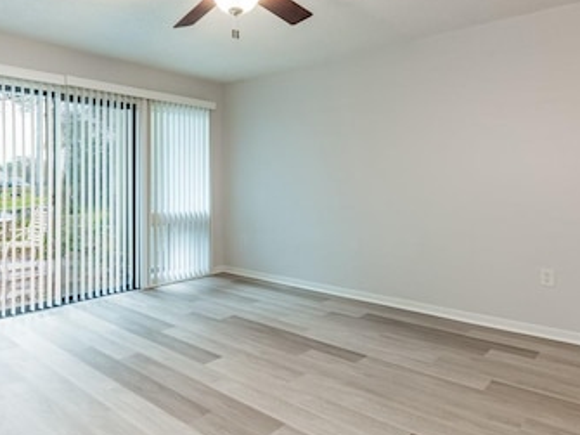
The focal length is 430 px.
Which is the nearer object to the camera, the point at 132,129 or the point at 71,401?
the point at 71,401

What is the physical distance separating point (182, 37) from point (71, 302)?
8.89 feet

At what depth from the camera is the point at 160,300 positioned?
4160 mm

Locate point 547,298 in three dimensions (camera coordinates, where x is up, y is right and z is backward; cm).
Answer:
(-58, 188, -382)

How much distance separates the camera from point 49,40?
336 centimetres

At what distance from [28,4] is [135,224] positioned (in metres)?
2.44

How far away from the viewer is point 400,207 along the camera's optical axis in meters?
4.36

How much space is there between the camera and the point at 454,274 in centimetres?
416

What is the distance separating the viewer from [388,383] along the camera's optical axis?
282 cm

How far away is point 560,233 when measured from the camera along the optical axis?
12.3 ft

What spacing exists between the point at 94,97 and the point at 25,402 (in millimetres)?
2834

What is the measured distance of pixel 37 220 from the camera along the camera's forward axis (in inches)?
137

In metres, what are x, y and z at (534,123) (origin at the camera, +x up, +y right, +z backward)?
(0.76, 1.83, -3.75)

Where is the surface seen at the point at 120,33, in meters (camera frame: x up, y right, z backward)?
(1.59, -1.47, -3.32)

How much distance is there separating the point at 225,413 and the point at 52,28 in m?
3.15

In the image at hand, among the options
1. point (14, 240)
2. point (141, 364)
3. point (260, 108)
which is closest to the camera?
point (141, 364)

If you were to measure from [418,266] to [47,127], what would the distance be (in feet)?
12.0

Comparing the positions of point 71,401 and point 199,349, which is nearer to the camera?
point 71,401

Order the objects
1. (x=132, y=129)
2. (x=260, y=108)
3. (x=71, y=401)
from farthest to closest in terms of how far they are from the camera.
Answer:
(x=260, y=108) > (x=132, y=129) > (x=71, y=401)

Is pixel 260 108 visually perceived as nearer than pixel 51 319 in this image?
No

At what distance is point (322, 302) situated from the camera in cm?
443

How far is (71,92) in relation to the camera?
3.65m

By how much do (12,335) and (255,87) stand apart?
3.72 meters
